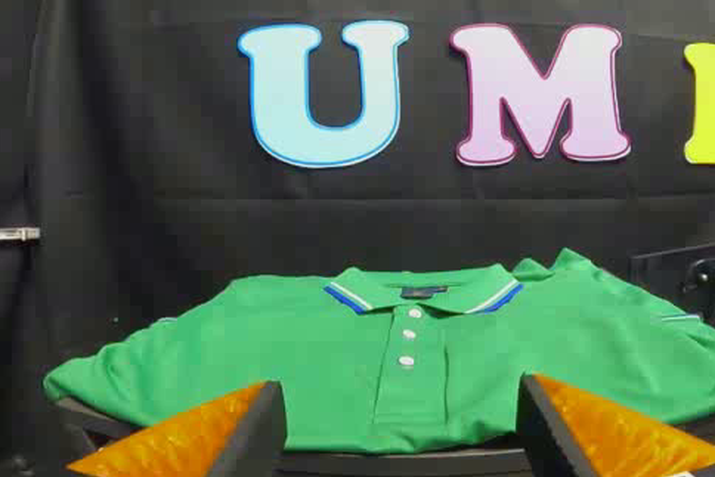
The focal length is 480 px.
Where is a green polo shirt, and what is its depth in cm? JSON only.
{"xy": [399, 350], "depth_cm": 27.3}
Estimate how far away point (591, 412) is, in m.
0.113
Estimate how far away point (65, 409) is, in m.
0.191
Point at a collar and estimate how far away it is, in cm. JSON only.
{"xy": [485, 287], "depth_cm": 37.9}
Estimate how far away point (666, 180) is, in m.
0.922
